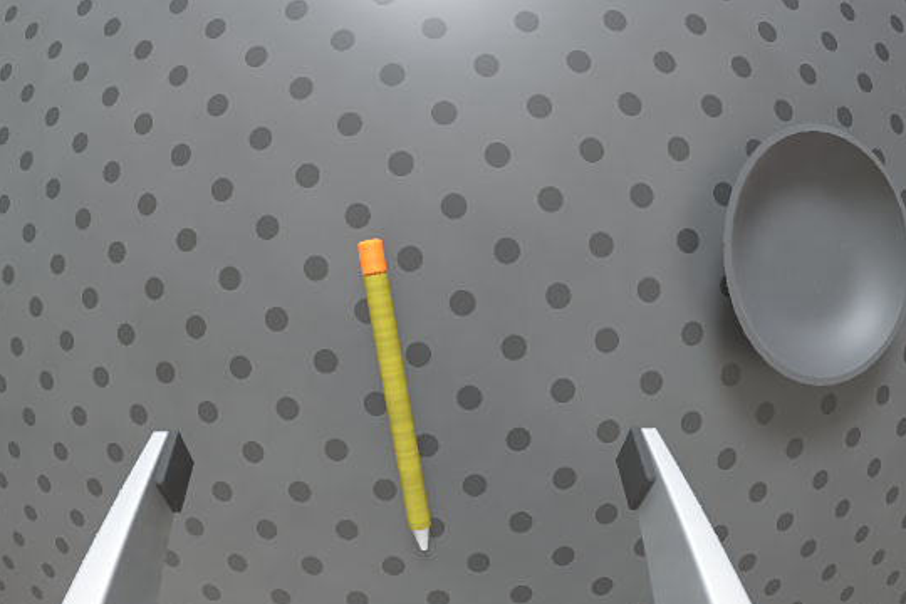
Input: What is the fingertip distance to the bowl @ <817, 254>?
A. 6.8 centimetres
B. 11.3 centimetres
C. 31.5 centimetres
D. 18.9 centimetres
Output: D
Input: how far is the pen @ <395, 388> off the gripper centerline, left or right (centimetres)?
Output: 0.3 centimetres to the left.
Input: how far forward must the claw go to be level with the pen @ <395, 388>
A. 6.4 centimetres
B. 1.1 centimetres
C. 3.6 centimetres
D. 2.0 centimetres
Output: A
